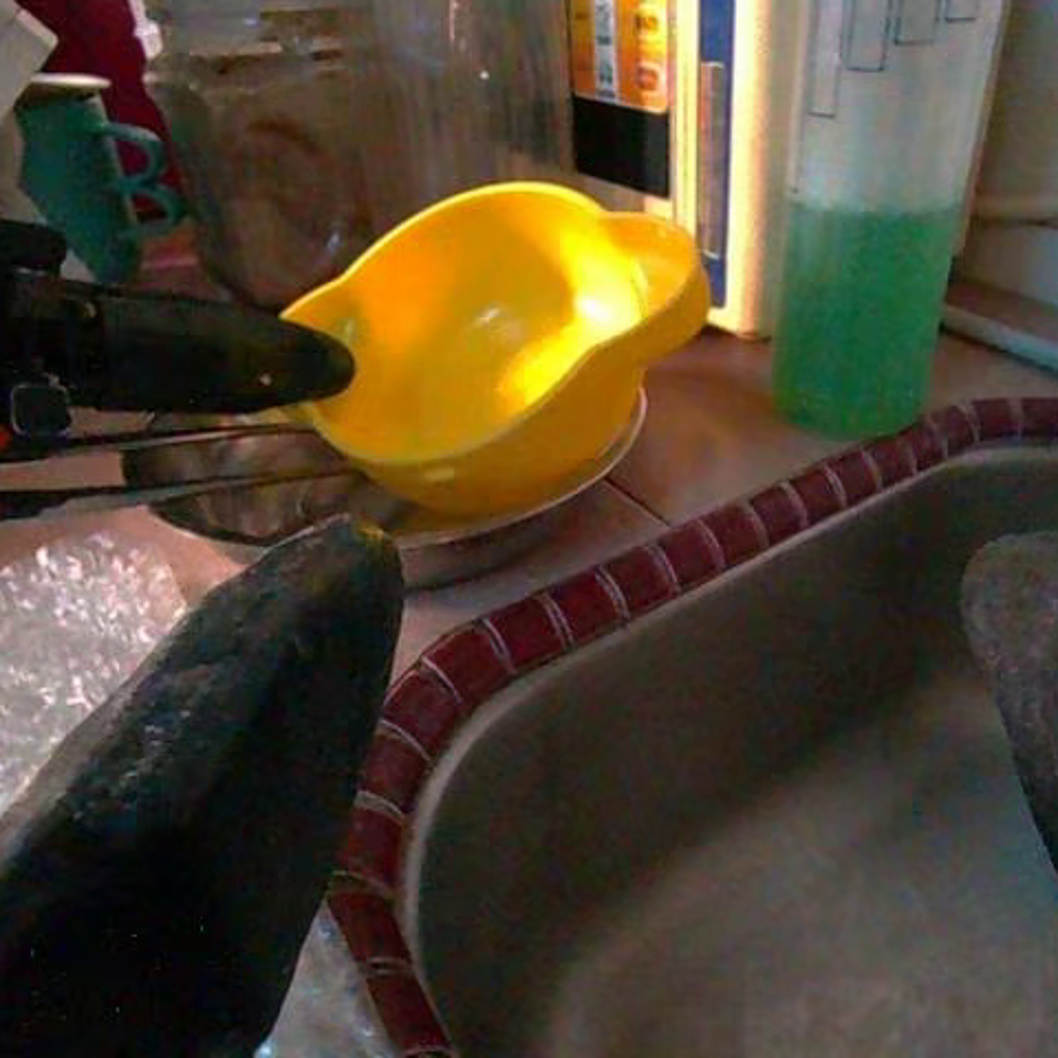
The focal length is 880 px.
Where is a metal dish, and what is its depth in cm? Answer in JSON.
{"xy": [446, 549], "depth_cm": 25.0}
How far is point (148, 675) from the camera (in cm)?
6.5
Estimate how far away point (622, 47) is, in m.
0.354
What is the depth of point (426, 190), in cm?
41.7
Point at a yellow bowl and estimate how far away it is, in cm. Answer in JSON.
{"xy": [505, 320], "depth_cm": 30.4}
